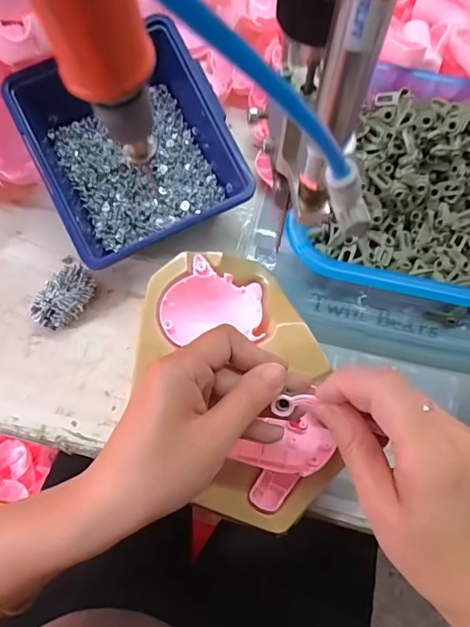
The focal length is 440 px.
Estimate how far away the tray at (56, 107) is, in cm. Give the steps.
Endpoints: (38, 62), (129, 257)
True span ≈ 18.0 cm
Span in pixels = √((129 - 38)² + (257 - 62)²) = 215 px
Distance = focal length × true span / span in pixels = 440 × 18.0 / 215 = 36.8 cm
